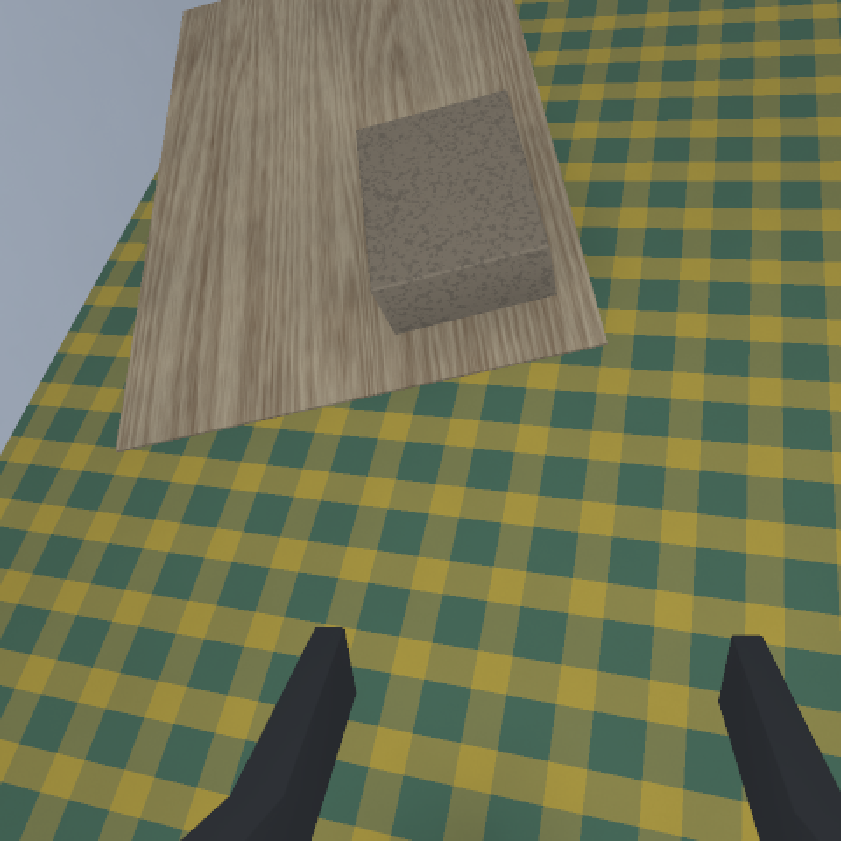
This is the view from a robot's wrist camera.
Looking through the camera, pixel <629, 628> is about 8.6in away.
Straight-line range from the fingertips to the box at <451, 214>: 8.3in.
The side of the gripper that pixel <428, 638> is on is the left.
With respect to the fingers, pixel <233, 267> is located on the left.
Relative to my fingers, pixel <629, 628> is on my right.
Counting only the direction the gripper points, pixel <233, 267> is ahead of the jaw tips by 9.5in.
